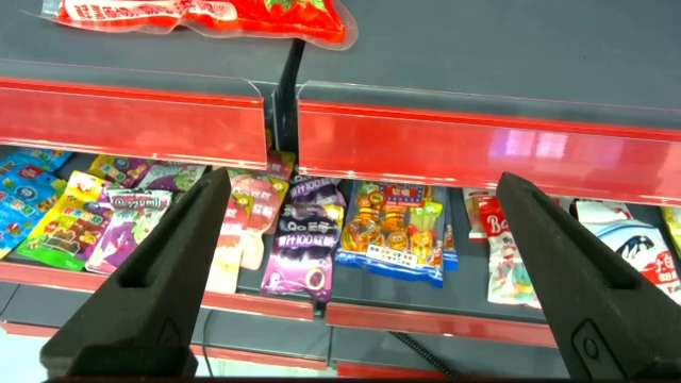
Tell me the depth offset from the point at (281, 122) to the point at (341, 344). (Unit: metres) -> 0.589 m
Estimate depth: the point at (109, 44). (Unit: metres) -> 0.204 m
the depth at the point at (310, 113), in metres? -> 0.182 m
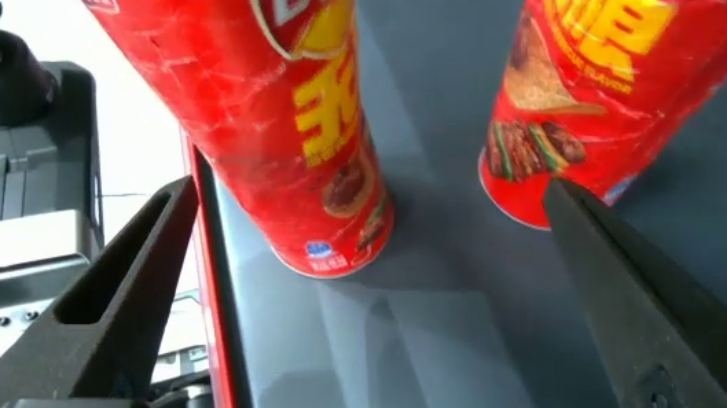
Tell me the depth offset from the point at (528, 24) to the point at (2, 230). (Unit: metres) -> 0.249 m
Estimate depth: the point at (59, 85). (Unit: metres) -> 0.492 m
the depth at the point at (206, 88), in metres? -> 0.098 m
